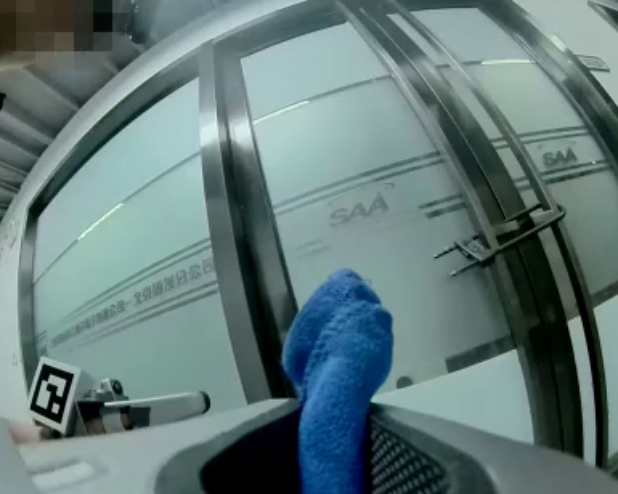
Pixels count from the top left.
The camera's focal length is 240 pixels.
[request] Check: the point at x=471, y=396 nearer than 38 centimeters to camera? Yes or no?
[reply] no
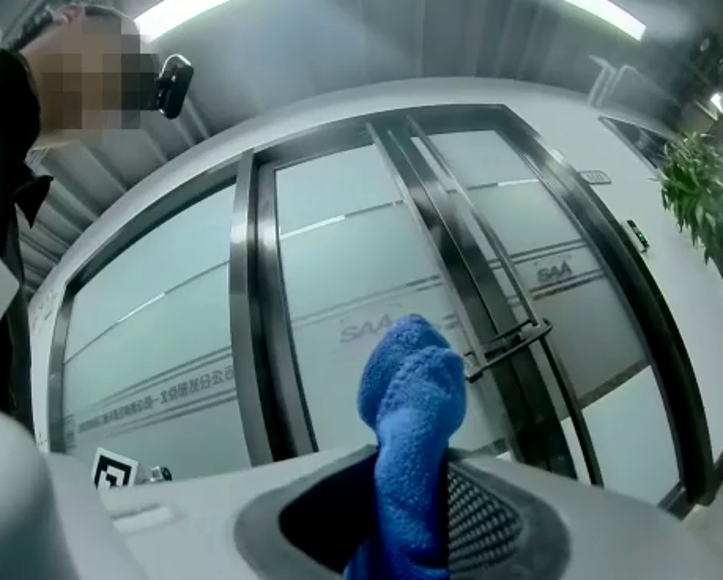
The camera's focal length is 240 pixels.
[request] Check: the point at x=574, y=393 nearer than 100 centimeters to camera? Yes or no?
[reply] yes
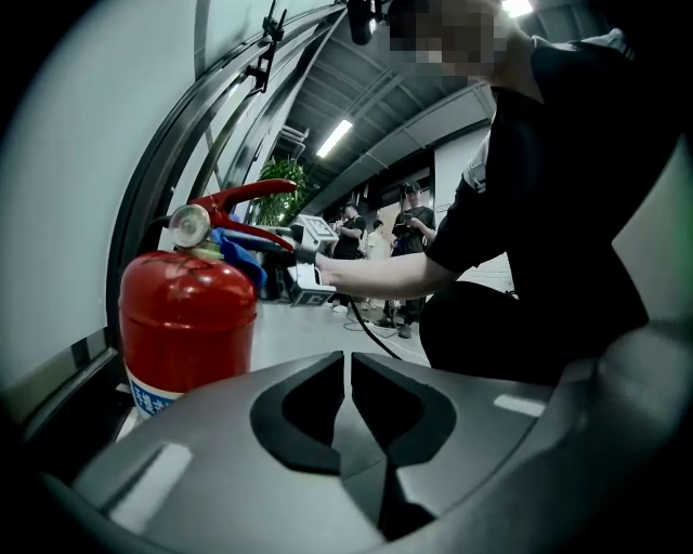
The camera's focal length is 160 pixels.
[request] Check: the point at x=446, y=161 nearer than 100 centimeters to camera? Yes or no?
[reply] no
